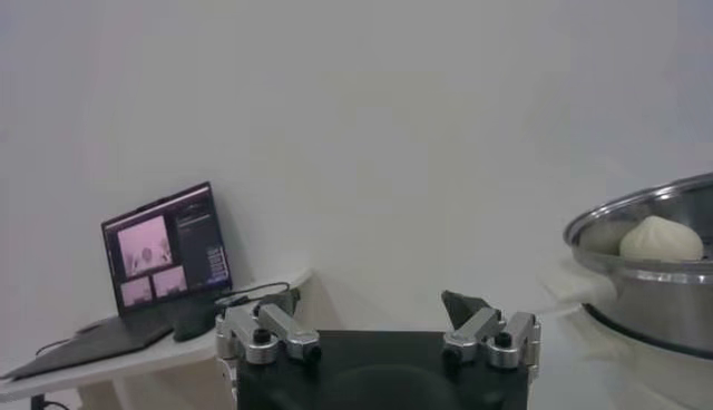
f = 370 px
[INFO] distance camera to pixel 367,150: 75.6cm
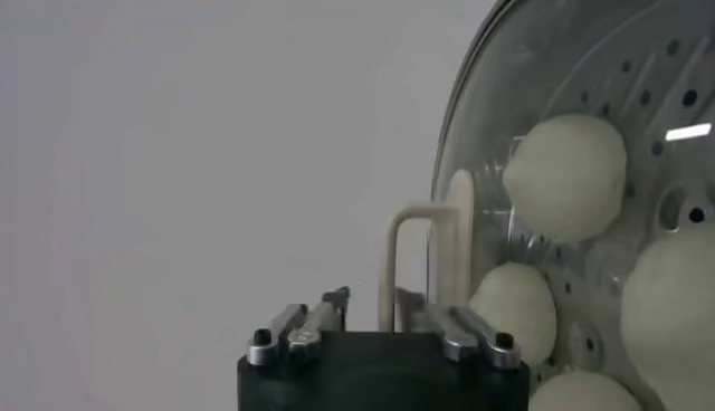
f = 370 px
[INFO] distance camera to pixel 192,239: 51.2cm
